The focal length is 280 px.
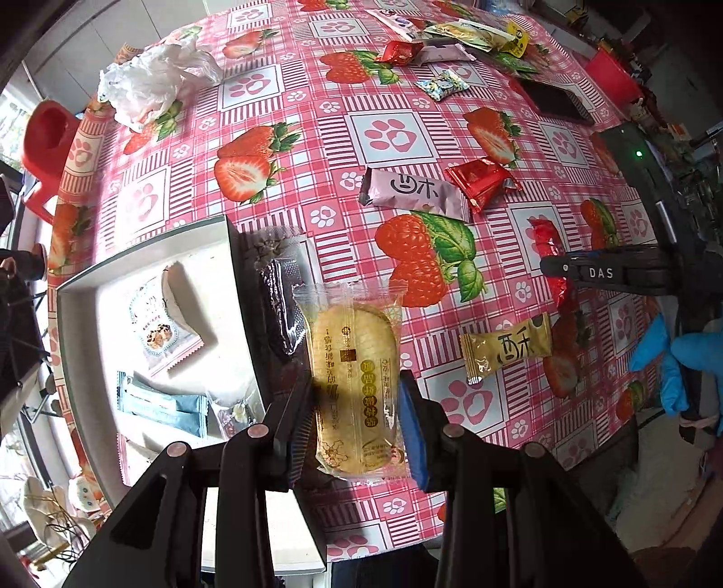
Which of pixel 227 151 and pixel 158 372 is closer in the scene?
pixel 158 372

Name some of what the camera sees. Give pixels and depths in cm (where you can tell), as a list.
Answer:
- white tray (149, 267): 19.0 cm
- blue packet (163, 405): 16.4 cm
- pink bar (414, 195): 19.7 cm
- clear-wrapped yellow biscuit pack (355, 385)
- dark brown packet (280, 308): 18.1 cm

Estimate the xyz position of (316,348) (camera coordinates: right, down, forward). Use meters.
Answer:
(-0.015, 0.017, 0.111)

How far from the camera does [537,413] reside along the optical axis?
203mm

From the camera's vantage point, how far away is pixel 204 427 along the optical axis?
17.0cm

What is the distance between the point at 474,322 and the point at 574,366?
13.2cm

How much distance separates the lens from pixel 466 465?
0.061 metres

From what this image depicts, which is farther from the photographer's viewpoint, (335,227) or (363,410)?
(335,227)

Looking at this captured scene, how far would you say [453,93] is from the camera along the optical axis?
233 millimetres

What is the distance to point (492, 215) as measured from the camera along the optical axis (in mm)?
217

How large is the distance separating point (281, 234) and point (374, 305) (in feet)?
0.408

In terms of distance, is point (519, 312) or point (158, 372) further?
point (519, 312)

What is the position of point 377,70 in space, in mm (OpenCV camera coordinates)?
(26, -268, 227)

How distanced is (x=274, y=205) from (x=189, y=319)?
113 millimetres

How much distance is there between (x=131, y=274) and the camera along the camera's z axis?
18.8 centimetres

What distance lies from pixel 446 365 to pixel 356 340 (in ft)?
0.392

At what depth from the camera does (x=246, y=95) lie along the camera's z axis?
0.215 metres

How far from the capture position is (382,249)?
207 mm
